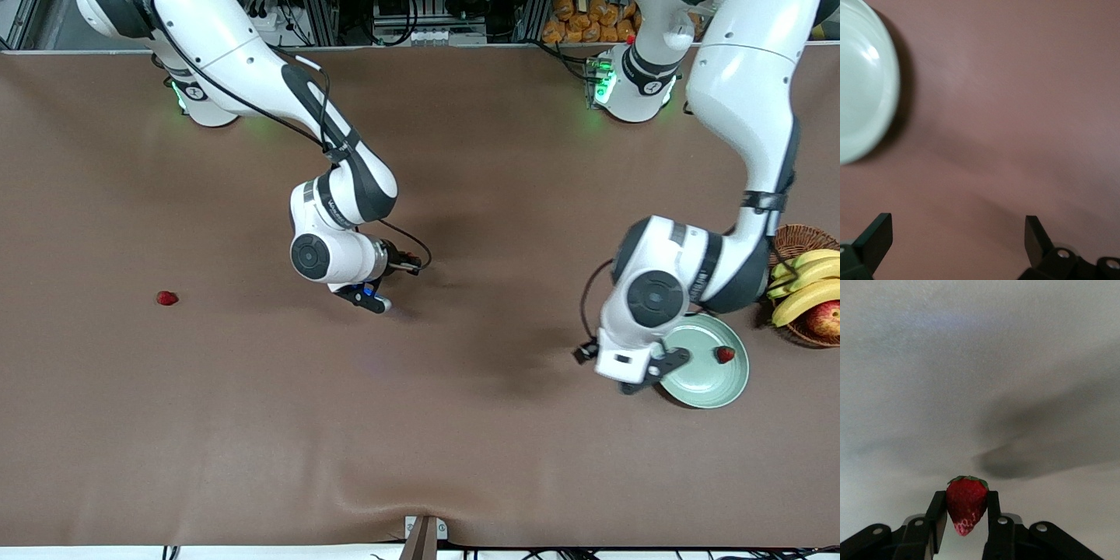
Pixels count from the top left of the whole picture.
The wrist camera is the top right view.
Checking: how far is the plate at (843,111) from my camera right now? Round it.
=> Roughly 27 cm.
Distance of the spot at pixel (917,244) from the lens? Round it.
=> Roughly 28 cm.
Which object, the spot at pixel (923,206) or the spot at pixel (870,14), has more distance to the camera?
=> The spot at pixel (923,206).
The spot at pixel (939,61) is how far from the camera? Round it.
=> Roughly 25 cm.
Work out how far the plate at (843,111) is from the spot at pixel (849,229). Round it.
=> Roughly 16 cm.
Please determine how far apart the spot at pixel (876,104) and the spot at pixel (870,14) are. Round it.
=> Roughly 9 cm.
